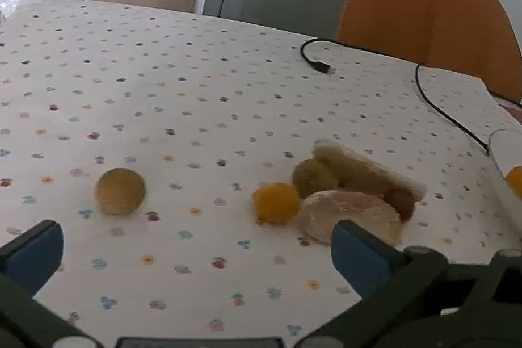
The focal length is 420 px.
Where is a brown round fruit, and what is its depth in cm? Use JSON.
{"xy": [120, 191], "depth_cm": 22.4}
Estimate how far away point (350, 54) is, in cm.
55.3
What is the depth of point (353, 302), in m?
0.21
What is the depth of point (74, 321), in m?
0.17
